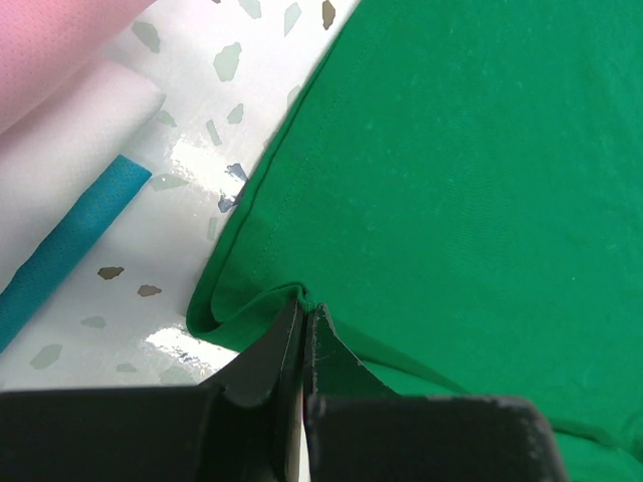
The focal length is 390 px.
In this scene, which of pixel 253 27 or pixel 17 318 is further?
pixel 253 27

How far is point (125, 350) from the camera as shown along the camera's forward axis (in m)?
0.161

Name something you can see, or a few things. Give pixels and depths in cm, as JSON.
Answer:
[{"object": "green hem", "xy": [231, 301], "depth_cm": 18.2}]

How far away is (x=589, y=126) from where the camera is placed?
29.6 cm

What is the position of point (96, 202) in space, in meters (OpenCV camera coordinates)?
(-0.079, -0.014, 0.132)

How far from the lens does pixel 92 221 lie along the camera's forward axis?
133mm

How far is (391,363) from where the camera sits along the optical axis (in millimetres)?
243

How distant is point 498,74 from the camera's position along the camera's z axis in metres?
0.239

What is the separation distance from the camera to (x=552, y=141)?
276 millimetres

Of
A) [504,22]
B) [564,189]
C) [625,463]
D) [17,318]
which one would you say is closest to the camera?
[17,318]

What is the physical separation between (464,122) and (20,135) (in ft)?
0.697

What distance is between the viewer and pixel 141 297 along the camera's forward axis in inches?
6.32

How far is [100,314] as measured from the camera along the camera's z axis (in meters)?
0.154

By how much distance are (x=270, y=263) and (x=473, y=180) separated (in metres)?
0.140

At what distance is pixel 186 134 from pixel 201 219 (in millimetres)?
35

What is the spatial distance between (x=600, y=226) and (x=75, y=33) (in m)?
0.377

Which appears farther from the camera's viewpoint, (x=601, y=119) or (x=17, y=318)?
(x=601, y=119)

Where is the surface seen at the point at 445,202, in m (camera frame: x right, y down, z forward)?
(0.071, -0.025, 0.236)
